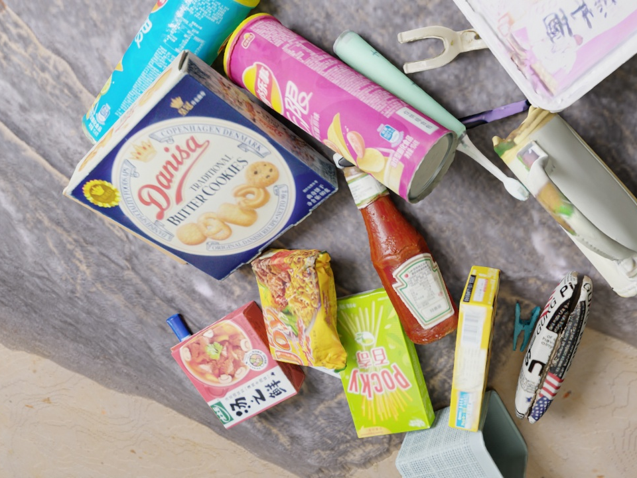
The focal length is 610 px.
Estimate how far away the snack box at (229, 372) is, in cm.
70.2
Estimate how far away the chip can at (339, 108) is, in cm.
52.7
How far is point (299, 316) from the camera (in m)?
0.618
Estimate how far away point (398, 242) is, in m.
0.571
